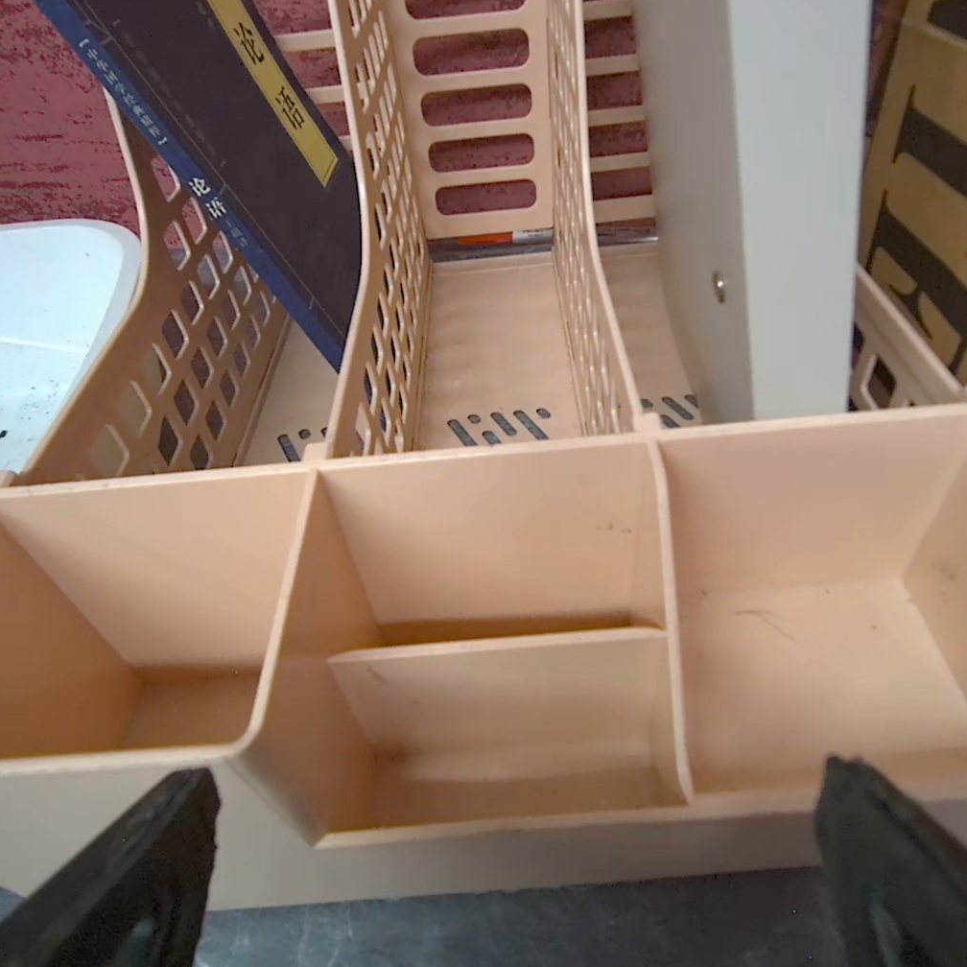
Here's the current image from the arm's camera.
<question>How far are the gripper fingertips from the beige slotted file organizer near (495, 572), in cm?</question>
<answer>9.1</answer>
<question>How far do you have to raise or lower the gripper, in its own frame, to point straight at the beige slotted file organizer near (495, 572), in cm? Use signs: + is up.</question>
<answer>-2.5</answer>
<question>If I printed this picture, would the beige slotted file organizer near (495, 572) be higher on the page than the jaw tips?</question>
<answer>yes</answer>
